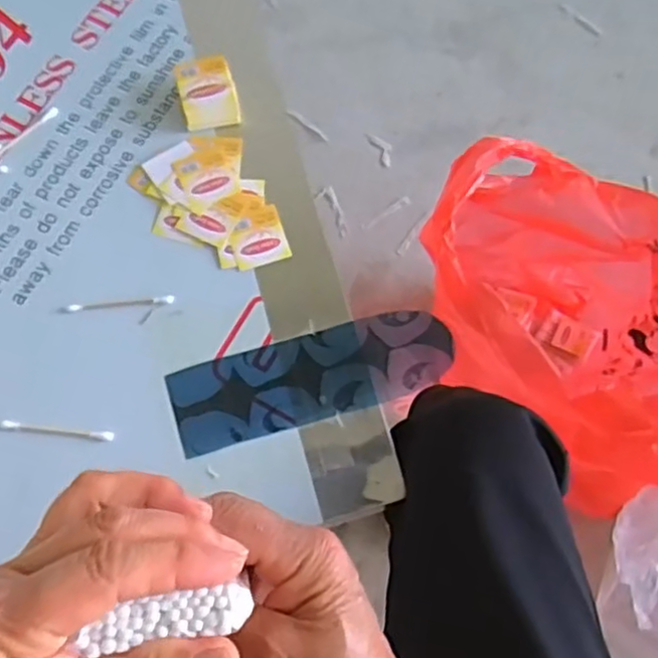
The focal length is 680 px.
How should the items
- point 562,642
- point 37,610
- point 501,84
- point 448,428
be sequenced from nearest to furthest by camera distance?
point 37,610 → point 562,642 → point 448,428 → point 501,84

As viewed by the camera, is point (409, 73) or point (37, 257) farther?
point (409, 73)

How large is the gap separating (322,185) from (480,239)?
32.3 centimetres

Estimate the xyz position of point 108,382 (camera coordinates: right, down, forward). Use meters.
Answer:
(-0.148, 0.036, 0.453)

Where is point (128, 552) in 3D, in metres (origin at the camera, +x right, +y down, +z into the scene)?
(-0.065, 0.073, 0.220)

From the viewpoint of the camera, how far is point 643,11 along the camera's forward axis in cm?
118.5

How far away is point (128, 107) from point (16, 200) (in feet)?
0.366

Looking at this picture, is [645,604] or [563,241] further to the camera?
[563,241]

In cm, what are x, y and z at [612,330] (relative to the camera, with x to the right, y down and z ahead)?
(38.6, 0.2, 92.1)

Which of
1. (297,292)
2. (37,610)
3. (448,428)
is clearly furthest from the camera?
(297,292)

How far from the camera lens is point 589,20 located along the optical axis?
3.806ft

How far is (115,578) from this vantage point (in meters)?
0.213

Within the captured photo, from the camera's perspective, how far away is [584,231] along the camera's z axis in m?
0.726

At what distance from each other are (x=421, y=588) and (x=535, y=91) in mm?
914

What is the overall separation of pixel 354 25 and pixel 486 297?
649 millimetres

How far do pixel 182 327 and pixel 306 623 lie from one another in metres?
0.256

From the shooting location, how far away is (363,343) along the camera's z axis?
0.466 meters

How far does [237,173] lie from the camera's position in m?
0.506

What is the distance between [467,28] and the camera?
1.103m

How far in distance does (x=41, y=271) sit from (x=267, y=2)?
2.485 ft

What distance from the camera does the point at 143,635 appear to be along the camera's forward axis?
225 mm

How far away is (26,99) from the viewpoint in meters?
0.527

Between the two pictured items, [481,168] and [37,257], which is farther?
[481,168]
